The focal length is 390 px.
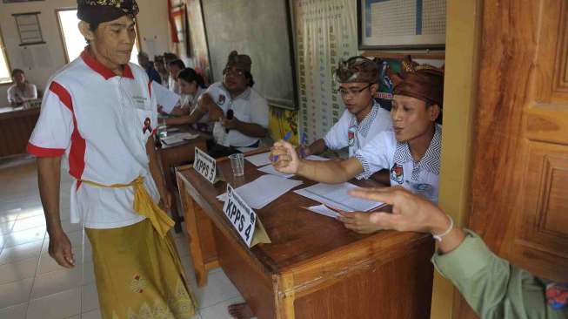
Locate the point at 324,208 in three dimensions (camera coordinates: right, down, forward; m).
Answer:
(0.14, 0.17, 1.36)

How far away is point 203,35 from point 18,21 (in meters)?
3.87

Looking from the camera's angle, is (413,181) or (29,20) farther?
(29,20)

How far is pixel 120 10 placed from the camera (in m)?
1.40

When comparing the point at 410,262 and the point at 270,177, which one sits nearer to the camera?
the point at 410,262

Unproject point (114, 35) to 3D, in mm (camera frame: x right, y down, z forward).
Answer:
(-619, -452, 1414)

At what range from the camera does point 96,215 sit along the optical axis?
1.52 metres

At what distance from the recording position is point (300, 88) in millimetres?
3182

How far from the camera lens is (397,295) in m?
1.32

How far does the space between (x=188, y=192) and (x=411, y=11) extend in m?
1.43

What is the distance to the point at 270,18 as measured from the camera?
132 inches

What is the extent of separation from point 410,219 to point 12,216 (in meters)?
4.22

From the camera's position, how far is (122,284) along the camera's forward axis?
1.60m

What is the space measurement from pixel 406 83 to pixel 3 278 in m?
2.91

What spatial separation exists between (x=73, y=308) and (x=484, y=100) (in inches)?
94.7

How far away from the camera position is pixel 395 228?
0.82 meters

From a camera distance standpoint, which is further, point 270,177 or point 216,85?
point 216,85

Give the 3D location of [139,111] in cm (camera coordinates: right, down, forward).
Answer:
(-60, -20, 161)

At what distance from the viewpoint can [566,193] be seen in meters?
0.80

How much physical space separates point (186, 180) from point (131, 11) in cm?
79

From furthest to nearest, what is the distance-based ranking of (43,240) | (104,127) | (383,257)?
(43,240) → (104,127) → (383,257)

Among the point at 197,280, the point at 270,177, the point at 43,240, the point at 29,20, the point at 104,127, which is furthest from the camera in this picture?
the point at 29,20

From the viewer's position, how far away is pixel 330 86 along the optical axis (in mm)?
2758
